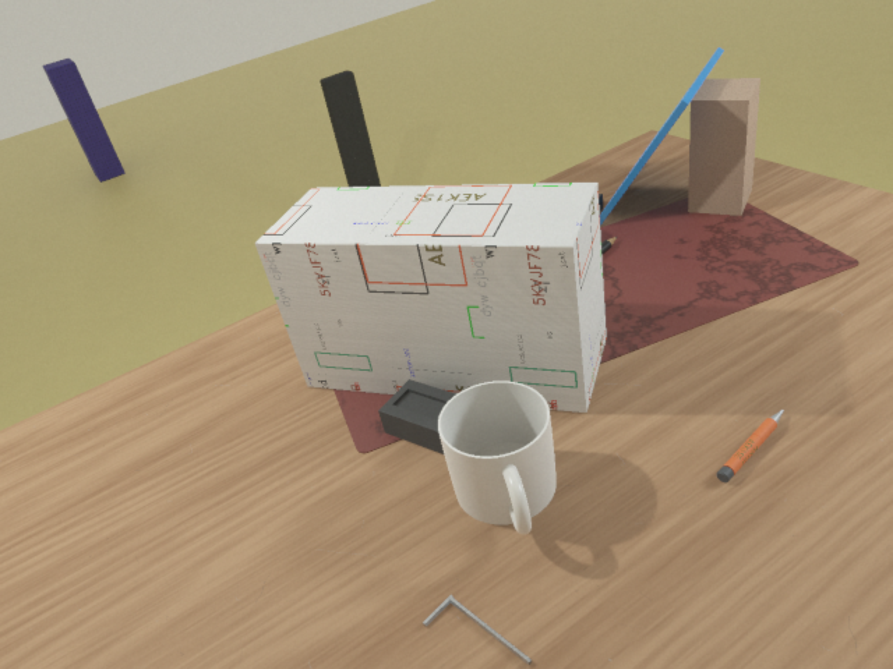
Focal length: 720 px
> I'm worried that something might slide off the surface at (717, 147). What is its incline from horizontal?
about 90 deg
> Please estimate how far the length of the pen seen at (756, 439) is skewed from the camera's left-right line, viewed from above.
about 43 deg
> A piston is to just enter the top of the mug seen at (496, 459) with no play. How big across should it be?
about 7 centimetres
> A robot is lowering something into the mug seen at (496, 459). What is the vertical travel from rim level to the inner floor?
about 6 centimetres
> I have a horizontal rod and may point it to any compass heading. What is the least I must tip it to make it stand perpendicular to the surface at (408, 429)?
about 0 deg
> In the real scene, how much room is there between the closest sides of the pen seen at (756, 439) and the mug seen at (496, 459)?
about 11 centimetres
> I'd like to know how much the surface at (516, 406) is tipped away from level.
about 90 deg
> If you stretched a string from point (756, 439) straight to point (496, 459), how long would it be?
about 20 centimetres
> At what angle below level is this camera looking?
about 35 deg
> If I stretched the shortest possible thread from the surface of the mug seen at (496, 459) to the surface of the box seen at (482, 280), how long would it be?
about 4 centimetres
